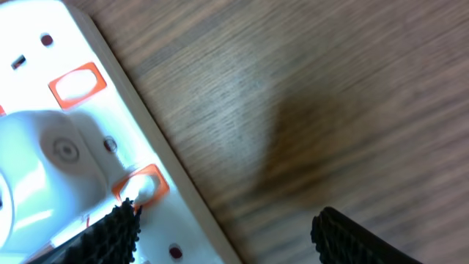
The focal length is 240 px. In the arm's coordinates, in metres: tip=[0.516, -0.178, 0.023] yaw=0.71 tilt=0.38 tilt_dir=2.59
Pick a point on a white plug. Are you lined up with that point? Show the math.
White plug: pixel (50, 158)
Spot straight below the gripper: (238, 195)
Error right in the picture ≈ -0.055 m
Error up in the picture ≈ 0.026 m
Picture right, in the arm's axes = (cos(yaw), sin(yaw)) = (cos(0.71), sin(0.71)) = (0.758, 0.652)
Picture up, in the arm's axes = (-sin(yaw), cos(yaw)) = (-0.652, 0.758)
Move = error right × picture right + error up × picture up = -0.055 × (0.758, 0.652) + 0.026 × (-0.652, 0.758) = (-0.059, -0.016) m
New position = tip + move = (0.516, -0.178) + (-0.059, -0.016) = (0.457, -0.194) m
Length of the move = √((-0.059)² + (-0.016)²) = 0.061 m
Lined up (within 0.02 m)? 0.061 ≥ 0.02, so no
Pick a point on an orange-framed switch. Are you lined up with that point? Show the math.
Orange-framed switch: pixel (139, 186)
Spot straight below the gripper: (238, 195)
Error right in the picture ≈ -0.043 m
Error up in the picture ≈ 0.009 m
Picture right, in the arm's axes = (cos(yaw), sin(yaw)) = (cos(0.71), sin(0.71)) = (0.758, 0.652)
Picture up, in the arm's axes = (-sin(yaw), cos(yaw)) = (-0.652, 0.758)
Move = error right × picture right + error up × picture up = -0.043 × (0.758, 0.652) + 0.009 × (-0.652, 0.758) = (-0.038, -0.021) m
New position = tip + move = (0.516, -0.178) + (-0.038, -0.021) = (0.478, -0.199) m
Length of the move = √((-0.038)² + (-0.021)²) = 0.043 m
Lined up (within 0.02 m)? 0.043 ≥ 0.02, so no
